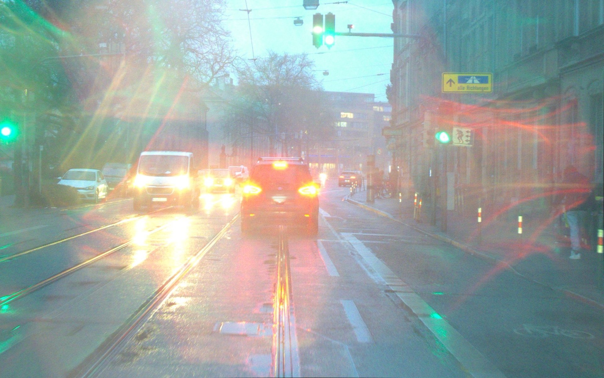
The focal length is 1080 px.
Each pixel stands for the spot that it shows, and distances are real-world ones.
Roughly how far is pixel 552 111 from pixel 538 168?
1.63 metres

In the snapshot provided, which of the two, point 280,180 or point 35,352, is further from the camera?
point 280,180

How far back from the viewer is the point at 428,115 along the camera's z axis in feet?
94.2

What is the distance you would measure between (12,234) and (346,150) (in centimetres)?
964

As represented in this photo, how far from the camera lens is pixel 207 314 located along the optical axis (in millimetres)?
11387

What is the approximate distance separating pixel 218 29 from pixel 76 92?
37.9 feet

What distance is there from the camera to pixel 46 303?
38.7 ft

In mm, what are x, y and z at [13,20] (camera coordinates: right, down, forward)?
(-12866, -7337, 48474)

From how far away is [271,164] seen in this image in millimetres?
24691

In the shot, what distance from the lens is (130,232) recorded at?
2453 centimetres

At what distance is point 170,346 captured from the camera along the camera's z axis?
30.9ft

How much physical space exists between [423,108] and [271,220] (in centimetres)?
636

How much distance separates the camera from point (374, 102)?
28.9 metres

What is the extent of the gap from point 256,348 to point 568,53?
1891 cm

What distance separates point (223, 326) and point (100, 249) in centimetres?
932

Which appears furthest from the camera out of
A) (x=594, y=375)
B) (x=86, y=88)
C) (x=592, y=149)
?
(x=86, y=88)

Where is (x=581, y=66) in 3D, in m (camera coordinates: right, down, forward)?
(6.54, -2.74, 25.00)

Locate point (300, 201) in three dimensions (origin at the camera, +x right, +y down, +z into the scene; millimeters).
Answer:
(5, 376, 24580)

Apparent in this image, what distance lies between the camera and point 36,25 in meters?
50.7

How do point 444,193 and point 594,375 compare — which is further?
point 444,193

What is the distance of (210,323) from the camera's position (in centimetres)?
1066

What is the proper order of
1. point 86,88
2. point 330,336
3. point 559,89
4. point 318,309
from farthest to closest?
1. point 86,88
2. point 559,89
3. point 318,309
4. point 330,336

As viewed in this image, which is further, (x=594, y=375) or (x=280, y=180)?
(x=280, y=180)
